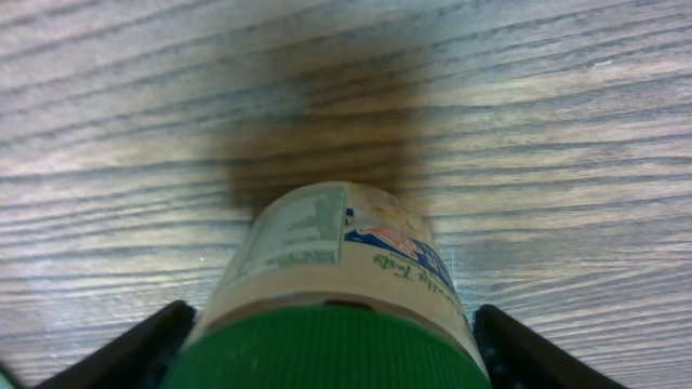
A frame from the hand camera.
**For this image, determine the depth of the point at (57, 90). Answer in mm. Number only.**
107

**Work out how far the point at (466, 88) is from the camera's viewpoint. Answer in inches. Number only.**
4.1

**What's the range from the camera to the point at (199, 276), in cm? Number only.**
13.1

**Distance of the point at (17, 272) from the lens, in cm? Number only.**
13.3

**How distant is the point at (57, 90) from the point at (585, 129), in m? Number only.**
0.162

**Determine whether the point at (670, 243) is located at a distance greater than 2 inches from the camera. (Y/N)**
Y

